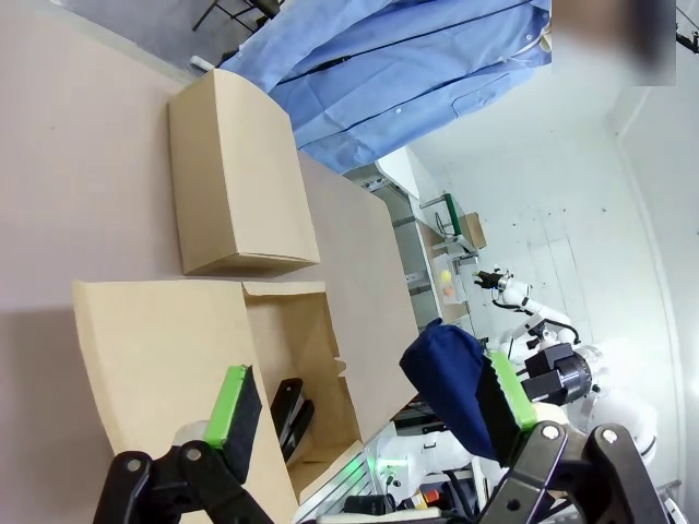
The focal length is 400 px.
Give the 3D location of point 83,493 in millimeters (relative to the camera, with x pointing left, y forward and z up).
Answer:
(226, 241, -192)

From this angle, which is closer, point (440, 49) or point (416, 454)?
point (440, 49)

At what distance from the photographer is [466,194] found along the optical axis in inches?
139.30

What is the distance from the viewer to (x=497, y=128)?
3.14 meters

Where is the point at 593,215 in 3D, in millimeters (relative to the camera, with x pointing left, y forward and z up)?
(-2136, 2994, 457)

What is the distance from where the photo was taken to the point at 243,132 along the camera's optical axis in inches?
17.82

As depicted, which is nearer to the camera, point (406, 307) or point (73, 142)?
point (73, 142)

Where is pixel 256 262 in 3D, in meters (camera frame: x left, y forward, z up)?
(0.110, 0.457, 0.006)

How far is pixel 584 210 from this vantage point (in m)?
3.04

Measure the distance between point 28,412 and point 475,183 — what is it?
145.43 inches

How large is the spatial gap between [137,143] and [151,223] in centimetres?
10.1

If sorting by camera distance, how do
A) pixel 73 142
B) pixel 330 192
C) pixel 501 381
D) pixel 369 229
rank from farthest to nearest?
pixel 369 229 > pixel 330 192 > pixel 73 142 > pixel 501 381

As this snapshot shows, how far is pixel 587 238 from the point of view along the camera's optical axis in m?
3.00

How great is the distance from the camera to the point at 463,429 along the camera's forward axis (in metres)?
0.46

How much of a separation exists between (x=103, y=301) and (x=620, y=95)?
152.97 inches

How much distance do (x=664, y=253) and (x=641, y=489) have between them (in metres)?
3.59

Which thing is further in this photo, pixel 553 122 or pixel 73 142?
pixel 553 122

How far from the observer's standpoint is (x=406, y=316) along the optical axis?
1.14 m

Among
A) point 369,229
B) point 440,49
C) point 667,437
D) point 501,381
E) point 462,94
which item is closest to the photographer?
point 501,381

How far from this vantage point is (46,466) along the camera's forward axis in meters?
0.22

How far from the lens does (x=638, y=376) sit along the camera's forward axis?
258.0 cm

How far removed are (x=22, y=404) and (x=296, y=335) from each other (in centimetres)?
39.5

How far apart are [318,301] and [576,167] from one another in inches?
135.79
